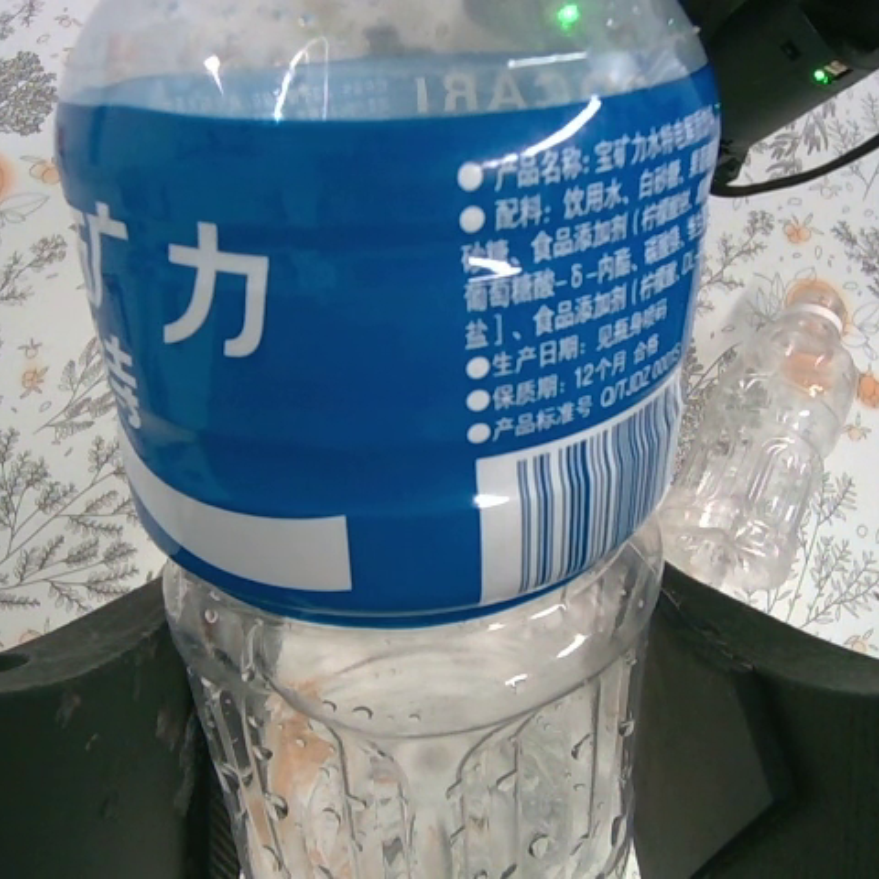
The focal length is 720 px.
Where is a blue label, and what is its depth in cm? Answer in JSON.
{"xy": [392, 339], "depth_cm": 5.4}
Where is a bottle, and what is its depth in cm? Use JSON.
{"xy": [735, 508], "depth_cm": 38.2}
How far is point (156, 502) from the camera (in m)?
0.069
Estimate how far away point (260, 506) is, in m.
0.062
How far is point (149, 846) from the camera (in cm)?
8.3
